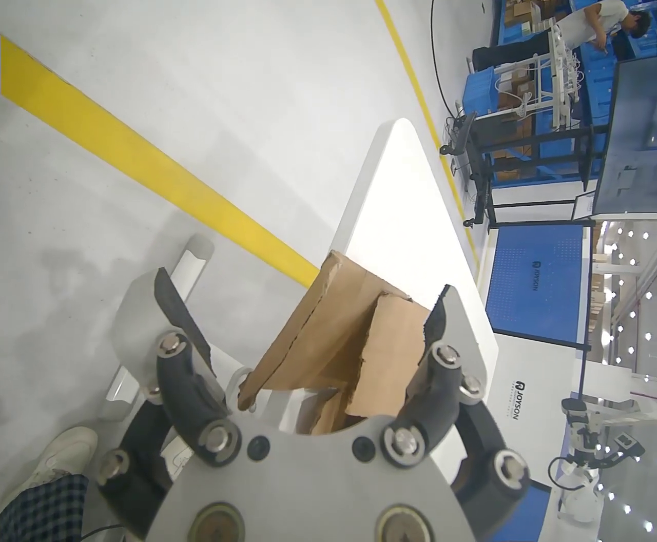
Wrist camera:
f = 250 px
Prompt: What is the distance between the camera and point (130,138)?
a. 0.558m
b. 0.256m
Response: a

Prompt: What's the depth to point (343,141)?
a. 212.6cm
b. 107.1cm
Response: b

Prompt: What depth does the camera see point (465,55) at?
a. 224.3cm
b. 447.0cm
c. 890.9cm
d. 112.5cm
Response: a

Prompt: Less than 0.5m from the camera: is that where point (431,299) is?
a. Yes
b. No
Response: a

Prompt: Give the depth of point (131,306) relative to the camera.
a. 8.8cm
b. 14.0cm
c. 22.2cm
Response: a

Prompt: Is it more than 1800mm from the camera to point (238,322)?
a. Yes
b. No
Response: b

